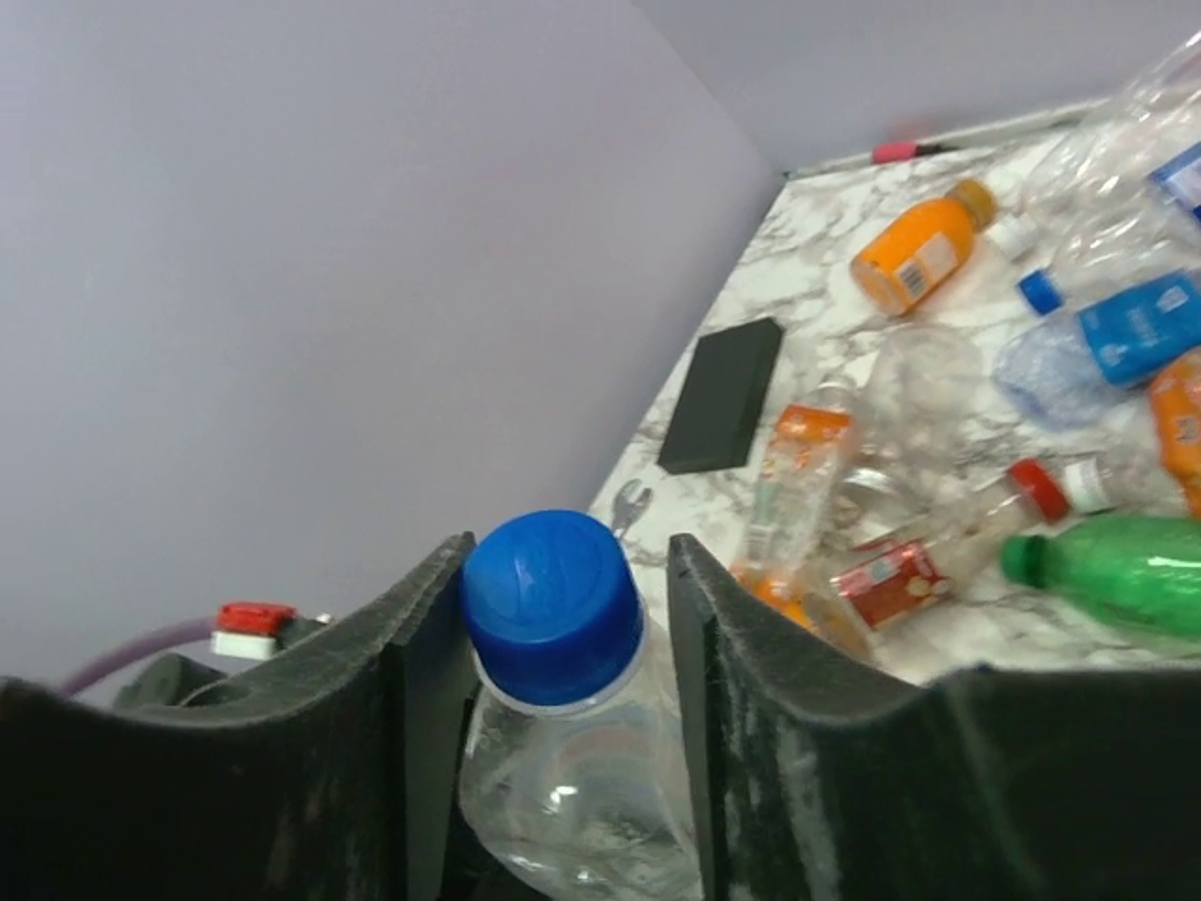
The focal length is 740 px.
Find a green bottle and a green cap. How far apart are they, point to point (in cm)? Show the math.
Green bottle: pixel (1128, 571), depth ≈ 35.8 cm
Green cap: pixel (1023, 552), depth ≈ 42.3 cm
Offset across the image ≈ 1.5 cm
Depth offset = 42.3 − 35.8 = 6.5 cm
Straight-line distance = √(offset across the image² + depth offset²) = √(1.5² + 6.5²) = 6.7 cm
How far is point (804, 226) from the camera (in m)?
0.813
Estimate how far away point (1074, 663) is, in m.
0.404
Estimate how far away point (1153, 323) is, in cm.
42.0
